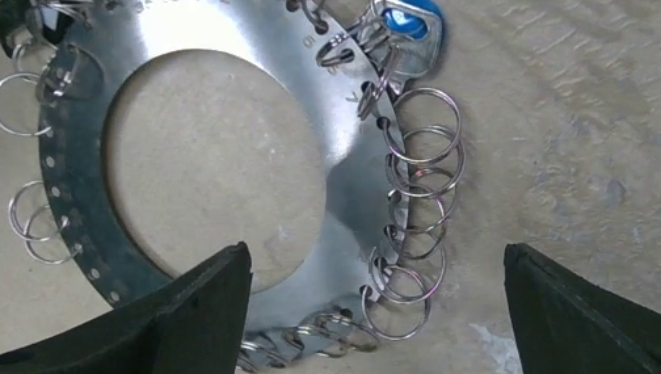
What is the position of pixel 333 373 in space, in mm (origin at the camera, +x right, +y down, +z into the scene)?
(2, 64, 203)

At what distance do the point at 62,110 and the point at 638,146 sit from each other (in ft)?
0.636

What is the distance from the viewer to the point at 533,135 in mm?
161

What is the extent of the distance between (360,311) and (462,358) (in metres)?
0.036

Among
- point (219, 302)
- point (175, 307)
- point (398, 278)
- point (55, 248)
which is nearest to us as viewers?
point (175, 307)

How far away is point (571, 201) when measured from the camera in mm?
161

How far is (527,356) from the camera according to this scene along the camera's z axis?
0.409 feet

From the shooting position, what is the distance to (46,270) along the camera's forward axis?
0.240m

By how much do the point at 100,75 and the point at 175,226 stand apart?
2.33 inches

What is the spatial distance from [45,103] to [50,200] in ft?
0.120

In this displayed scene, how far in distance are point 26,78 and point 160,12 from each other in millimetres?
68

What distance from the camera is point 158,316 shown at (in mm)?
98

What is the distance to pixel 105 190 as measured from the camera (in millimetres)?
218

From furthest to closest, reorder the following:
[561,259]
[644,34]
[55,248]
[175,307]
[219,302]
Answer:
1. [55,248]
2. [561,259]
3. [644,34]
4. [219,302]
5. [175,307]

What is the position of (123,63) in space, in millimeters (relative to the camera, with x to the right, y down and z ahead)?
(-71, -43, 202)

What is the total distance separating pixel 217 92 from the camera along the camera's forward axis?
0.637ft

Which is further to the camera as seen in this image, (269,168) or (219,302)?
(269,168)

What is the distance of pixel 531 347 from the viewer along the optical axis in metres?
0.121

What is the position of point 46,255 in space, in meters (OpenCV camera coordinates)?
(-0.111, 0.026, 0.238)

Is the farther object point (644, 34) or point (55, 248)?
point (55, 248)

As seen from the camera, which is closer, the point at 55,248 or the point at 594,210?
the point at 594,210

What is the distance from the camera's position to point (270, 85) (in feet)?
0.612

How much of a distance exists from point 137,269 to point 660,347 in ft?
0.606
